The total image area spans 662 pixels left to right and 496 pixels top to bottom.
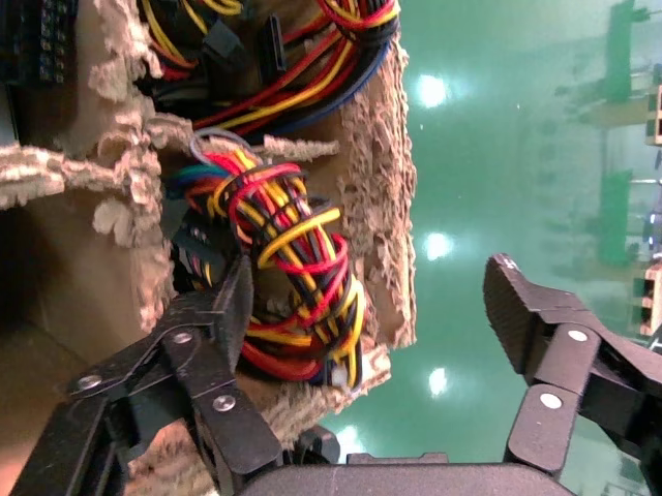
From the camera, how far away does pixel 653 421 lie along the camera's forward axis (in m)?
0.092

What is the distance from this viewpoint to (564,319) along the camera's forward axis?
0.113 metres

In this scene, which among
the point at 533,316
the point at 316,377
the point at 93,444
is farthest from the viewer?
the point at 316,377

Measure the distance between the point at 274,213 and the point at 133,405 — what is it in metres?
0.073

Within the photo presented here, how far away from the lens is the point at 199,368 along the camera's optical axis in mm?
98

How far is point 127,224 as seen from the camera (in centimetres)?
14.9

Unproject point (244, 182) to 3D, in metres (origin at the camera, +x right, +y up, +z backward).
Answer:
(-0.028, 0.021, -0.148)

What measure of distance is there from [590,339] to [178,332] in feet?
0.323

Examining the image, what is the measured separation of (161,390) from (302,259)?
0.066m

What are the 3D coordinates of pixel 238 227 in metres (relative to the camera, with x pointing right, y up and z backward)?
(-0.031, 0.007, -0.152)

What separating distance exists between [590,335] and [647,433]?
23 mm

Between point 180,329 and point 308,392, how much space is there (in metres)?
0.076

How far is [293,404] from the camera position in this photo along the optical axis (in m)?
0.170

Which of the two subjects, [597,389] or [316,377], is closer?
[597,389]

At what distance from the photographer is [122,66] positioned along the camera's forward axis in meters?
0.139

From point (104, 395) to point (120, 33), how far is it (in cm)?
10.7

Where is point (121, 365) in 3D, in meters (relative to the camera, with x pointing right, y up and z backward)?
(-0.047, -0.026, -0.101)

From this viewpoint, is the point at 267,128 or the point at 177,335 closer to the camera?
the point at 177,335

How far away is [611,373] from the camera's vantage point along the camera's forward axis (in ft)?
0.324

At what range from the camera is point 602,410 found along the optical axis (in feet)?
0.327

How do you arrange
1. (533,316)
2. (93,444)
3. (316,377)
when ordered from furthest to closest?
(316,377) > (533,316) > (93,444)

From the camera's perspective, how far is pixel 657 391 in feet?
0.298
